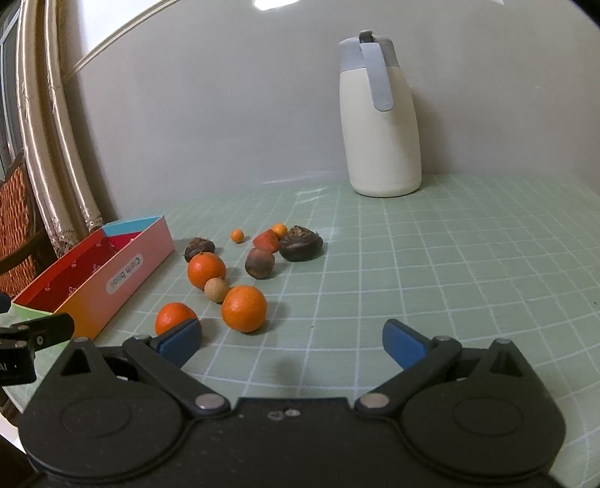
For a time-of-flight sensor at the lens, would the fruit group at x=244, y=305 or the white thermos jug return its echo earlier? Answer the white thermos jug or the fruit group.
The fruit group

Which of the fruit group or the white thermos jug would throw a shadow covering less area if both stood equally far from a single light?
The fruit group

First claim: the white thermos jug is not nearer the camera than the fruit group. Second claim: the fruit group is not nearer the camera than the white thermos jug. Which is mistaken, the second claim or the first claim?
The second claim

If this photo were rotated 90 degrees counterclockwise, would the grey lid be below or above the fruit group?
Above

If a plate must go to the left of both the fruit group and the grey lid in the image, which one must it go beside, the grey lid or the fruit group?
The fruit group

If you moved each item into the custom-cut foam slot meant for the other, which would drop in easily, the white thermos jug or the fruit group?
The fruit group

